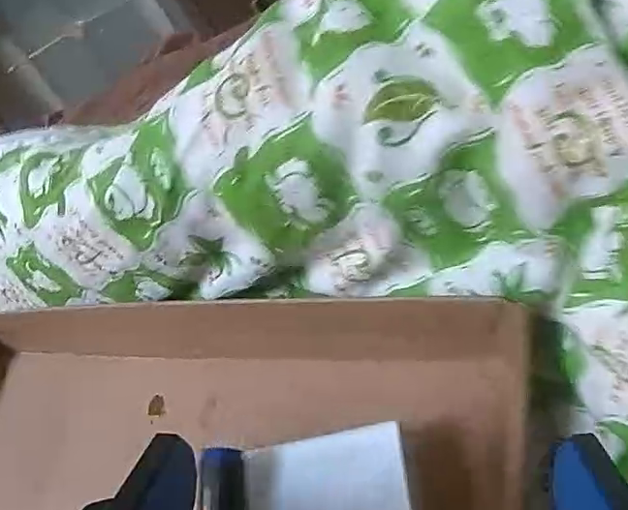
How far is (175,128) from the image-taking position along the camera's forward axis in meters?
0.199

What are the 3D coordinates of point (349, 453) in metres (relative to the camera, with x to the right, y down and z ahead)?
(0.011, 0.064, 0.185)

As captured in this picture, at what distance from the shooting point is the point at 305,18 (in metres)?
0.197

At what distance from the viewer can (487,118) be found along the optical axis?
164mm

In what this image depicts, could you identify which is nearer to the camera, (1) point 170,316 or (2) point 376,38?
(2) point 376,38

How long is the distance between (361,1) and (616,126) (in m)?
0.091

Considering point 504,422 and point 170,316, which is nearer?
point 504,422

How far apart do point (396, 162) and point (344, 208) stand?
0.025 meters

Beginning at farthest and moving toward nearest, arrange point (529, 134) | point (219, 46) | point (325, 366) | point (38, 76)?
point (38, 76)
point (219, 46)
point (325, 366)
point (529, 134)

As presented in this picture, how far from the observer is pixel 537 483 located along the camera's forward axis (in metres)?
0.165

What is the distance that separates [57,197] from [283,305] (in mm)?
101

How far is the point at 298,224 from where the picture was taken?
0.200 m

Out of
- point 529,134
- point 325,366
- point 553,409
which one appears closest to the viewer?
point 529,134

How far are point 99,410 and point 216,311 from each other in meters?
0.091

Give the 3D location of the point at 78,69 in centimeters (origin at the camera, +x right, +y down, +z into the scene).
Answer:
(-51.4, -40.1, 118.1)

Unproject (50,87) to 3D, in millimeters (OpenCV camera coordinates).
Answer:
(-605, -382, 1234)

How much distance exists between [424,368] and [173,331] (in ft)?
0.363

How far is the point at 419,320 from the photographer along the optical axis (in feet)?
0.683

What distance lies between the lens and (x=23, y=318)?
28.7 cm

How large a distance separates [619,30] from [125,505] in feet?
0.557

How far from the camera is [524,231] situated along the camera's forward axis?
6.93 inches

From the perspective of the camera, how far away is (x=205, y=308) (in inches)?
9.40

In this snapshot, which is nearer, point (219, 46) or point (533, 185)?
point (533, 185)
